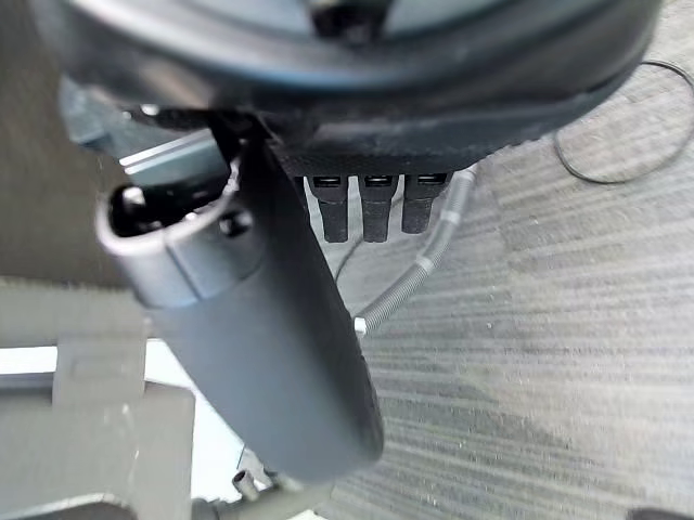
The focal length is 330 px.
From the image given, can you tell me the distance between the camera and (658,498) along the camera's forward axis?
45.7 centimetres

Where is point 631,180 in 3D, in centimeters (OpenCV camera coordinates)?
(44.1, -13.6, 51.1)

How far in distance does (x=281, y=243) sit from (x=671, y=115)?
2.261ft

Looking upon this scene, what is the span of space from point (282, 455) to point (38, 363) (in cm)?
15.2

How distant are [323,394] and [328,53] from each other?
0.179 feet

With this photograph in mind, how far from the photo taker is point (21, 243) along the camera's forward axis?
14.3 centimetres

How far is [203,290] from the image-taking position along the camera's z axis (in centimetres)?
4.4

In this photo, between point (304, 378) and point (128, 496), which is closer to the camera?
point (304, 378)

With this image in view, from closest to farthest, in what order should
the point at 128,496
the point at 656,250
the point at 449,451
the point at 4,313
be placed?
the point at 4,313 → the point at 128,496 → the point at 656,250 → the point at 449,451

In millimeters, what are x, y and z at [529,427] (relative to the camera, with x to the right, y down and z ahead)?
(322, 293, 592)

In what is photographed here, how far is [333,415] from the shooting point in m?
0.065

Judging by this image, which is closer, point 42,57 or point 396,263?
point 42,57

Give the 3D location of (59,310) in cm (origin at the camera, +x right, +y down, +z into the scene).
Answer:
(-14.3, 2.2, 15.8)

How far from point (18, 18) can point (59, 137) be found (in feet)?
0.199

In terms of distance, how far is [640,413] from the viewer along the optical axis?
1.587 ft

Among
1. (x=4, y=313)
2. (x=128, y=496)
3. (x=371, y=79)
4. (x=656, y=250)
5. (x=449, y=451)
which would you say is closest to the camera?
(x=371, y=79)

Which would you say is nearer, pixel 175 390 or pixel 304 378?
pixel 304 378

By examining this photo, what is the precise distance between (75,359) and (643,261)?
673 mm

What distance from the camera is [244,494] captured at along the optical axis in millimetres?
397

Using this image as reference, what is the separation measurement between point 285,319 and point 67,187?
178 mm

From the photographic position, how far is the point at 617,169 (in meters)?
0.524

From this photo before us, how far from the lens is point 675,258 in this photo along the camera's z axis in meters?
0.468

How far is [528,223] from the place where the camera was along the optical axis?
61.8 centimetres
